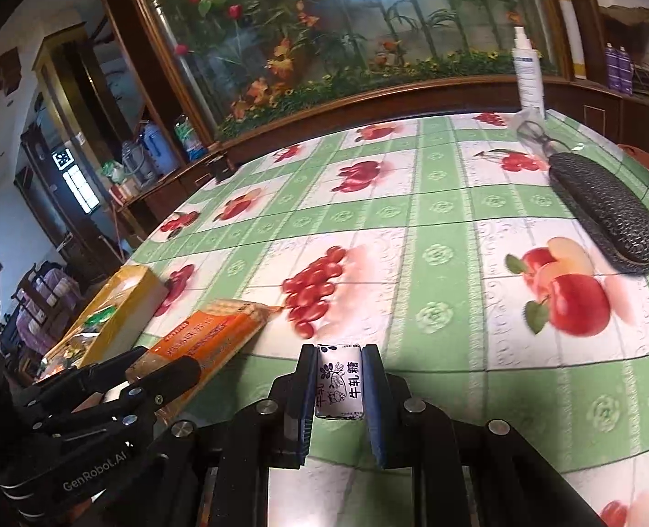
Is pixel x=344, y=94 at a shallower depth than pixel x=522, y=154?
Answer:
No.
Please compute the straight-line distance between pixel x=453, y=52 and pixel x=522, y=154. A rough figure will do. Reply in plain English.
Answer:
The estimated distance from pixel x=522, y=154 to pixel x=453, y=52 is 0.99 m.
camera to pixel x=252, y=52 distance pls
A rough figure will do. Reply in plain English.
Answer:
The camera is separated from pixel x=252, y=52 by 1.03 m.
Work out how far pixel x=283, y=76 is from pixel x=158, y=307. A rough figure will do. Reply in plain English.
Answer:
The segment joining pixel x=283, y=76 and pixel x=158, y=307 has a length of 1.21 m.
